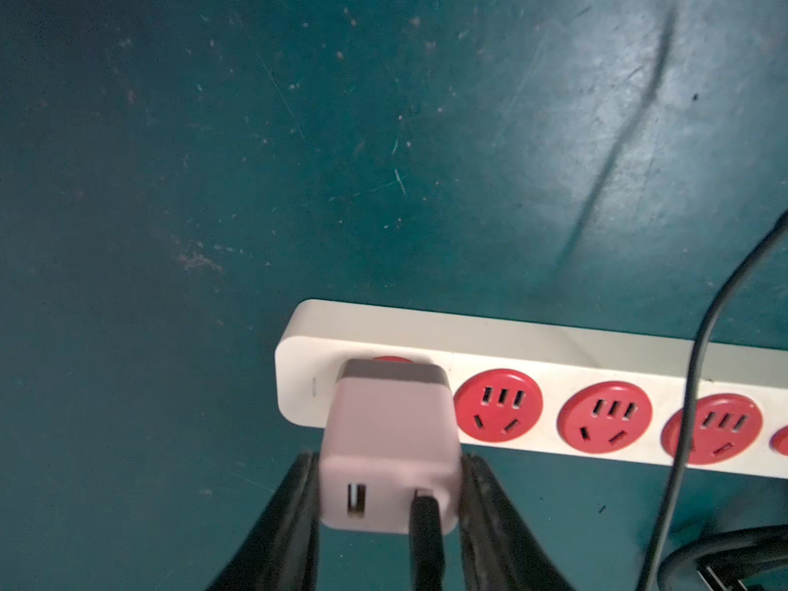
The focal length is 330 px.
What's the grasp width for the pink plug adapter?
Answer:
Approx. 3.8 cm.
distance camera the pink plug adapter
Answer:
Approx. 8.7 cm.
